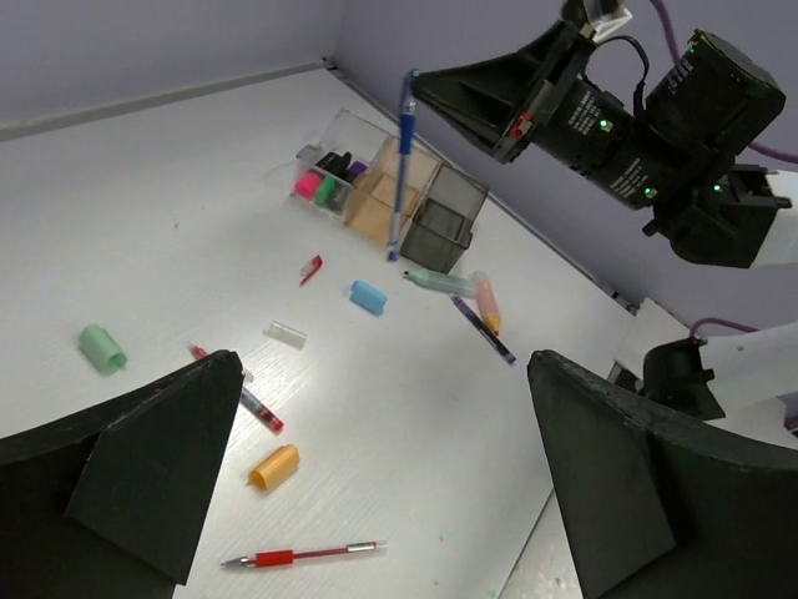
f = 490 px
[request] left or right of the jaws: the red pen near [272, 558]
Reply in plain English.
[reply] Should be left.
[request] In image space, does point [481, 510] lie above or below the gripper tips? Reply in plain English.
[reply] Point [481, 510] appears below the gripper tips in the shot.
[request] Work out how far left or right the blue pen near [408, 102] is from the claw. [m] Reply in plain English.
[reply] Just about 0.012 metres right.
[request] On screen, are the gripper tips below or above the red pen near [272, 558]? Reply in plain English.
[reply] The gripper tips appear above the red pen near [272, 558] in the photo.
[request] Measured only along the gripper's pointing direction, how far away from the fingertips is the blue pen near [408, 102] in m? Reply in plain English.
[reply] Something like 0.298 metres.
